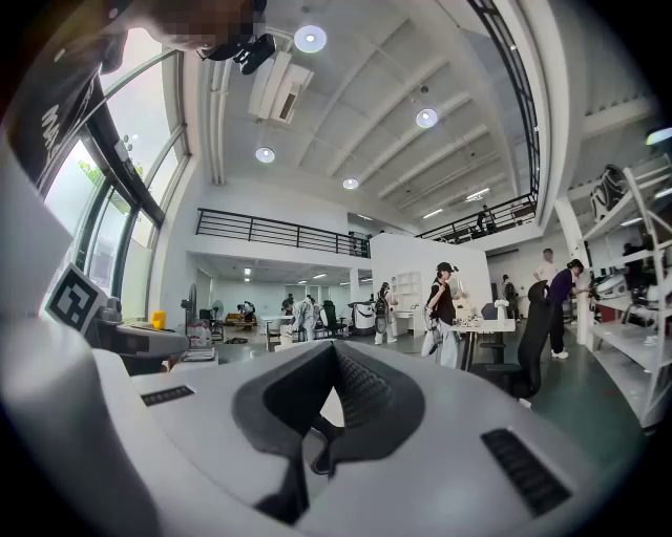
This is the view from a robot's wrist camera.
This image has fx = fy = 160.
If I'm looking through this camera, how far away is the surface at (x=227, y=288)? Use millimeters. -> 6463 mm.
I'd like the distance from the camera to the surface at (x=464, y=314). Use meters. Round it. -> 2.94 m.
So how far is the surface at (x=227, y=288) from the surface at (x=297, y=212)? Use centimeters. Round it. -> 492 cm.
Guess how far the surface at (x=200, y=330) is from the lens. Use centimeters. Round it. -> 285 cm.
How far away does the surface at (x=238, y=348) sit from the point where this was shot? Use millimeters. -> 3317 mm.
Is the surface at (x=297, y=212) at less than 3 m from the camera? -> No.
